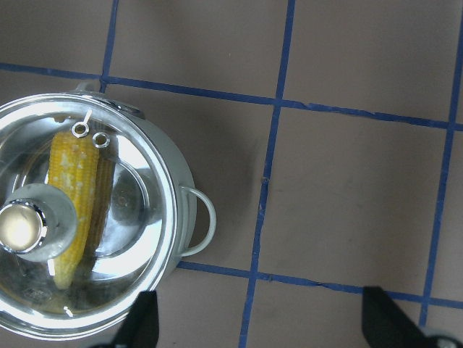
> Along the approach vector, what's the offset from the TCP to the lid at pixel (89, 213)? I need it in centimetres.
23
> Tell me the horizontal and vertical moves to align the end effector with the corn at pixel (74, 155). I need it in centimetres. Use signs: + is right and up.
[-19, 5]
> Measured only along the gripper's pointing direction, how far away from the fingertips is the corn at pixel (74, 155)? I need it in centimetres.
22
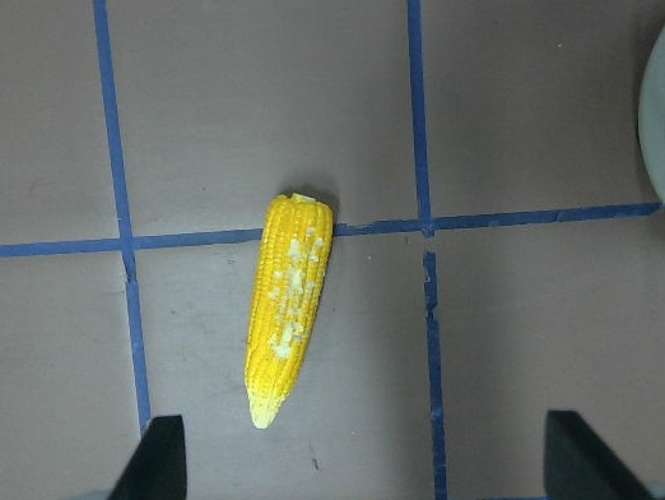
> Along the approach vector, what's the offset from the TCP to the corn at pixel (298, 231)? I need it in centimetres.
27
